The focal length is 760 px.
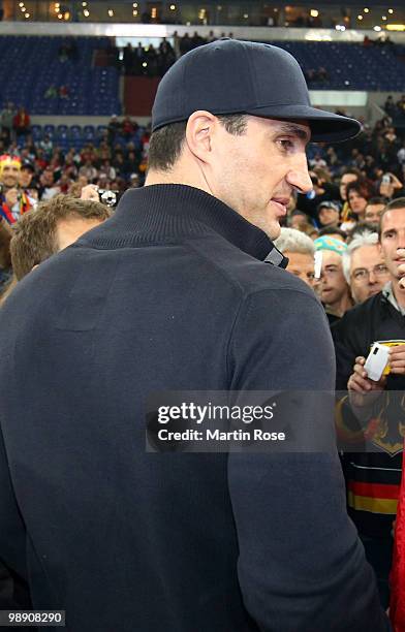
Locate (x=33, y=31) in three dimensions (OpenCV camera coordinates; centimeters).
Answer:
(-540, -909, 2436)

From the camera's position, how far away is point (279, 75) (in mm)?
1016

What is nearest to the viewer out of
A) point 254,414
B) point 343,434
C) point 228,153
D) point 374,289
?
point 254,414

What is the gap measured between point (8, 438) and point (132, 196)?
36 cm

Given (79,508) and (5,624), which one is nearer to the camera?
(79,508)

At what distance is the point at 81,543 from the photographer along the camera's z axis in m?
0.96

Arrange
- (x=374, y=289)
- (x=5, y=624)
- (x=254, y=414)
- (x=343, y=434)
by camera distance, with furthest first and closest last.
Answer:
(x=374, y=289) → (x=343, y=434) → (x=5, y=624) → (x=254, y=414)

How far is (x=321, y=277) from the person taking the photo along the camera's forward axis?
2992 mm

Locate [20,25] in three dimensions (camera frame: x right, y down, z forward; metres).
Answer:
(-5.83, -9.29, 24.36)

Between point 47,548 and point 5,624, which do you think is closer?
point 47,548

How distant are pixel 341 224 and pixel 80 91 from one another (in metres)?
16.4

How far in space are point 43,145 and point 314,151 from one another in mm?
6122

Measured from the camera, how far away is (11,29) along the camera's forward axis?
24359 mm

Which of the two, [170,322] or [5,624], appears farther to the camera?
[5,624]

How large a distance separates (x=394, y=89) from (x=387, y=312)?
68.7 ft

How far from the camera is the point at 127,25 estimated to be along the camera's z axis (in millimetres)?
23797

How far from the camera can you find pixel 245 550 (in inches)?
33.7

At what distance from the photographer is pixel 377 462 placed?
6.82 feet

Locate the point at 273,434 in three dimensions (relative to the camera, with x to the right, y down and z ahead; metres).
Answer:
(0.08, 0.13, 0.85)

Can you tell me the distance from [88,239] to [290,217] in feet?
14.7

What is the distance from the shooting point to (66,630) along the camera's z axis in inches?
39.8

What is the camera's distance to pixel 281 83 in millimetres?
1014

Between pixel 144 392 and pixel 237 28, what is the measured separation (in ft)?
80.9
